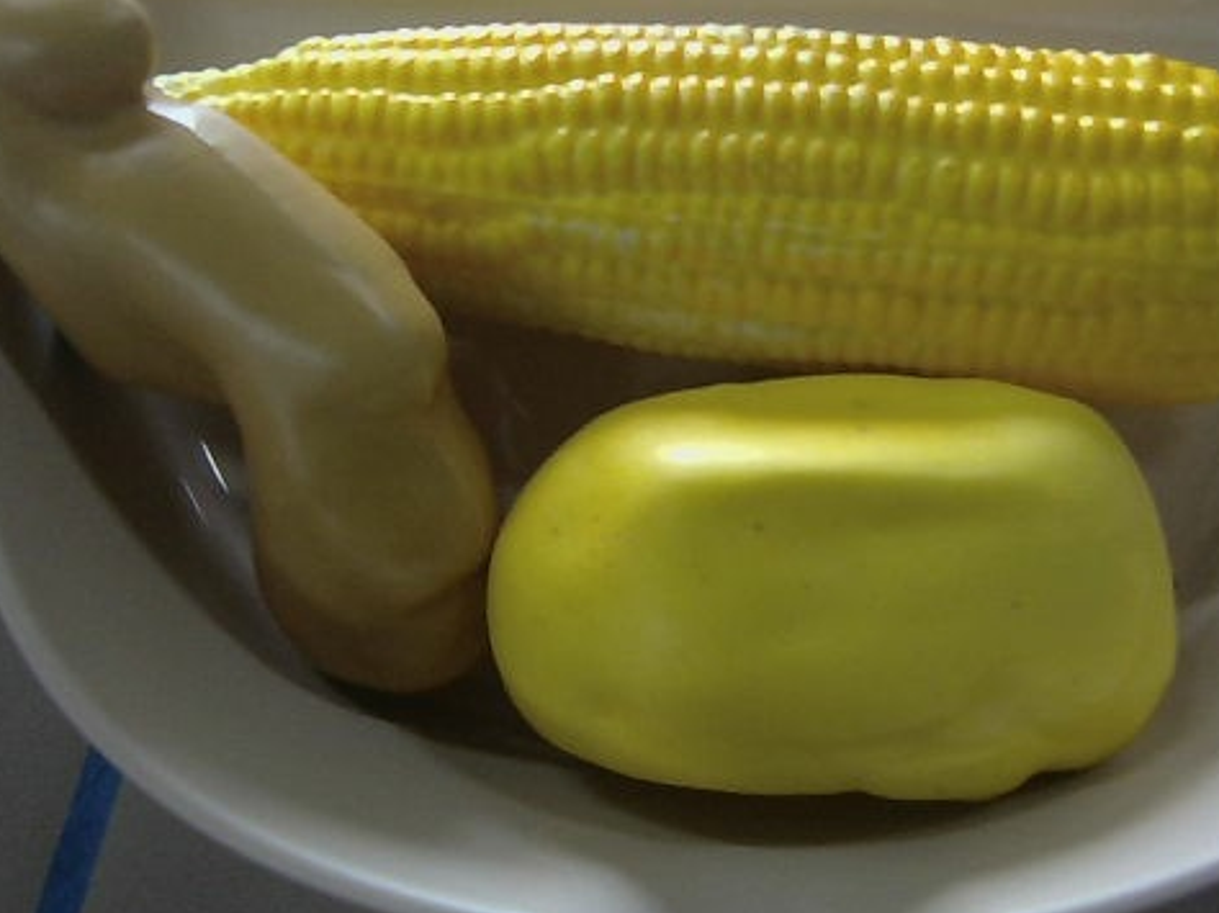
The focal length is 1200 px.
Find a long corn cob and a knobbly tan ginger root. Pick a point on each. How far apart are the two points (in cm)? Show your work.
Long corn cob: pixel (1101, 227), depth: about 15.5 cm
Knobbly tan ginger root: pixel (194, 261), depth: about 14.2 cm
Offset in the image plane: about 11.3 cm
Depth offset = 15.5 - 14.2 = 1.3 cm
Distance = sqrt(offset in the image plane^2 + depth offset^2) = sqrt(11.3^2 + 1.3^2) = 11.4 cm
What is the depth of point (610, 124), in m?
0.161
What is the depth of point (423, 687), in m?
0.170
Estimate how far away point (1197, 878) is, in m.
0.133
